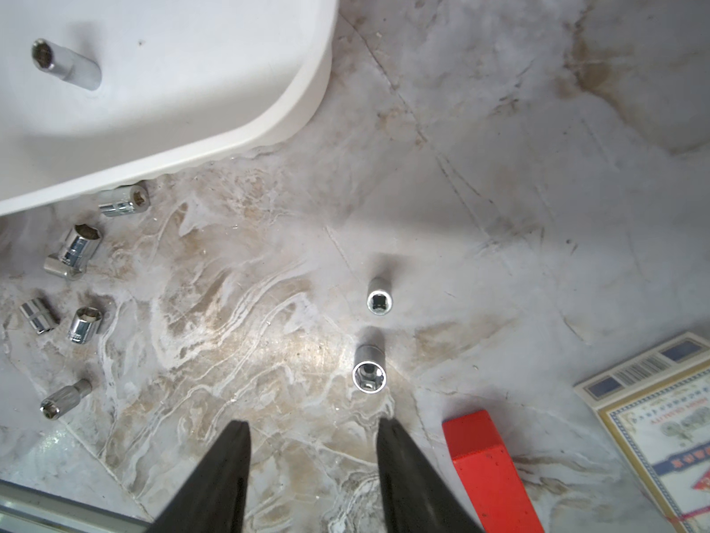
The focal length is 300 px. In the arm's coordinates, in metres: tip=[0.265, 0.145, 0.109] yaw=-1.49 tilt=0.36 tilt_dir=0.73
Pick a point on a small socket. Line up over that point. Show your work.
Small socket: at (88, 317)
Going straight down, the gripper lands at: (351, 322)
Gap right in the picture ~ -0.189 m
Gap up in the picture ~ -0.008 m
Picture right, in the arm's axes = (cos(yaw), sin(yaw)) = (cos(-1.49), sin(-1.49)) = (0.081, -0.997)
Picture up, in the arm's axes = (-sin(yaw), cos(yaw)) = (0.997, 0.081)
Move = gap right * picture right + gap up * picture up = -0.189 * (0.081, -0.997) + (-0.008) * (0.997, 0.081) = (-0.023, 0.188) m
New position = tip + move = (0.265, 0.145) + (-0.023, 0.188) = (0.242, 0.333) m
Distance to move = sqrt((-0.023)**2 + 0.188**2) = 0.189 m
Lined up to begin with (within 0.02 m)? 0.189 >= 0.02, so no
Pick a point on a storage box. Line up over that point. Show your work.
Storage box: at (668, 402)
Going straight down, the gripper lands at: (351, 322)
Gap right in the picture ~ 0.157 m
Gap up in the picture ~ -0.020 m
Picture right, in the arm's axes = (cos(yaw), sin(yaw)) = (cos(-1.49), sin(-1.49)) = (0.081, -0.997)
Picture up, in the arm's axes = (-sin(yaw), cos(yaw)) = (0.997, 0.081)
Move = gap right * picture right + gap up * picture up = 0.157 * (0.081, -0.997) + (-0.020) * (0.997, 0.081) = (-0.007, -0.158) m
New position = tip + move = (0.265, 0.145) + (-0.007, -0.158) = (0.258, -0.013) m
Distance to move = sqrt((-0.007)**2 + (-0.158)**2) = 0.158 m
Lined up to begin with (within 0.02 m)? 0.158 >= 0.02, so no
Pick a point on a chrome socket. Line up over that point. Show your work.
Chrome socket: at (68, 396)
Going straight down, the gripper lands at: (351, 322)
Gap right in the picture ~ -0.210 m
Gap up in the picture ~ -0.065 m
Picture right, in the arm's axes = (cos(yaw), sin(yaw)) = (cos(-1.49), sin(-1.49)) = (0.081, -0.997)
Picture up, in the arm's axes = (-sin(yaw), cos(yaw)) = (0.997, 0.081)
Move = gap right * picture right + gap up * picture up = -0.210 * (0.081, -0.997) + (-0.065) * (0.997, 0.081) = (-0.082, 0.204) m
New position = tip + move = (0.265, 0.145) + (-0.082, 0.204) = (0.183, 0.349) m
Distance to move = sqrt((-0.082)**2 + 0.204**2) = 0.220 m
Lined up to begin with (within 0.02 m)? 0.220 >= 0.02, so no
